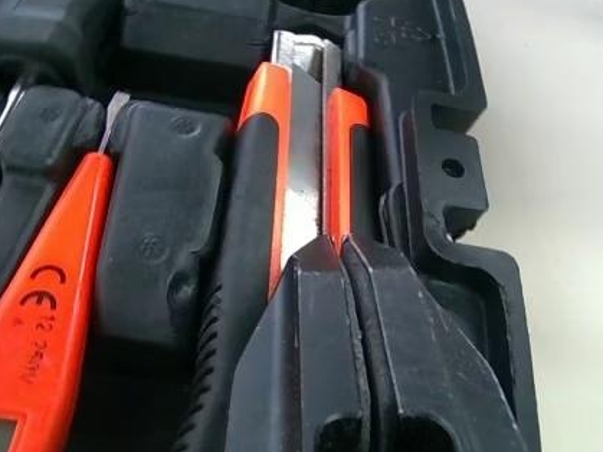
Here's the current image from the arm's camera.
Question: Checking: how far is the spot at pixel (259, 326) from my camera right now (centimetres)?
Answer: 7.5 centimetres

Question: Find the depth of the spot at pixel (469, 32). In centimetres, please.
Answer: 13.8 centimetres

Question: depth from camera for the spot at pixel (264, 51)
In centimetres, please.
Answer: 13.8 centimetres

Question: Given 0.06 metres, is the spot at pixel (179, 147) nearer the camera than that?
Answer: no

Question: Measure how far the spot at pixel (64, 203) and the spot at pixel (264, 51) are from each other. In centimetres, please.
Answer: 6.3 centimetres

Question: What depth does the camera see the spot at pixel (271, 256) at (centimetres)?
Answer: 9.9 centimetres

